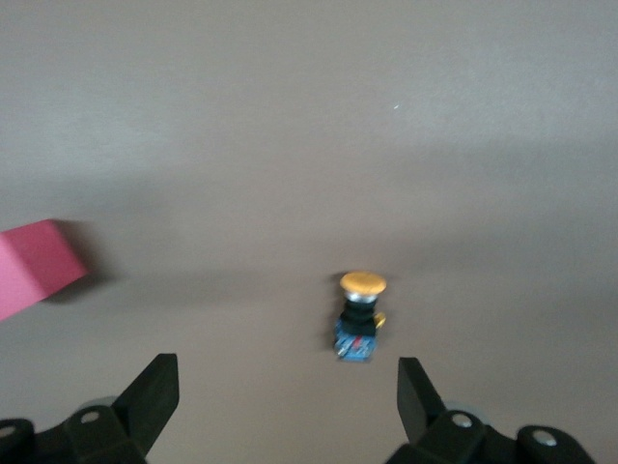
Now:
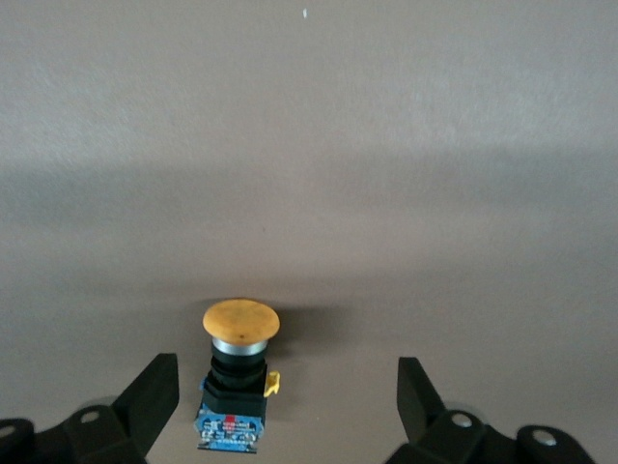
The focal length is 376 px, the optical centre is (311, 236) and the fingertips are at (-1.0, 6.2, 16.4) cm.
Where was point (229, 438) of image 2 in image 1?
[355, 353]
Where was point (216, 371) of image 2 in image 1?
[348, 311]
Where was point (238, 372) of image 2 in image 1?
[361, 312]
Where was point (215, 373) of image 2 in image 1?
[347, 313]
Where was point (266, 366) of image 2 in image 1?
[376, 310]
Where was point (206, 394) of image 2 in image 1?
[342, 325]
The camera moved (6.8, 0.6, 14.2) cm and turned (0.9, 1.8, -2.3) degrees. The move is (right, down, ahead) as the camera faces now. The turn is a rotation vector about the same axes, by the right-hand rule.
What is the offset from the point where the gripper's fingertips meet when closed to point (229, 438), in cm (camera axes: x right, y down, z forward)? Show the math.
Same point in image 1: (355, 353)
Lens distortion: small
With the camera's turn undone = (355, 353) rotated by (-0.9, -1.8, 2.3) degrees = (338, 361)
Disparity in x = 338 - 229 = 109 px
Pixels from centre = 338 - 311 = 27 px
Depth = (focal length * move right - pixels from centre * move ahead) / disparity = (376 * 6.8 - 27 * 14.2) / 109 = (2556.8 - 383.4) / 109 = 2173.4 / 109 = 19.9 cm
Right of the camera ≈ -4.4 cm
Down from the camera ≈ 10.8 cm
From the fingertips = (right, down, depth) - fingertips = (-4.4, 10.8, 19.9) - (-1.0, 6.2, 16.4) = (-3.4, 4.6, 3.5) cm
Between the fingers? no
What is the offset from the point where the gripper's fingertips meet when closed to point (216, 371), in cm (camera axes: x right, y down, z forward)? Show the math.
Same point in image 1: (348, 311)
Lens distortion: small
With the camera's turn undone = (348, 311) rotated by (-0.9, -1.8, 2.3) degrees = (333, 318)
Disparity in x = 333 - 216 = 117 px
Pixels from centre = 333 - 311 = 22 px
Depth = (focal length * move right - pixels from centre * move ahead) / disparity = (376 * 6.8 - 22 * 14.2) / 117 = (2556.8 - 312.4) / 117 = 2244.4 / 117 = 19.2 cm
Right of the camera = (x - centre x) * depth / focal length = (216 - 311) * 19.2 / 376 = -4.9 cm
Down from the camera = (y - centre y) * depth / focal length = (371 - 236) * 19.2 / 376 = 6.9 cm
From the fingertips = (right, down, depth) - fingertips = (-4.9, 6.9, 19.2) - (-1.0, 6.2, 16.4) = (-3.9, 0.7, 2.8) cm
Between the fingers? no
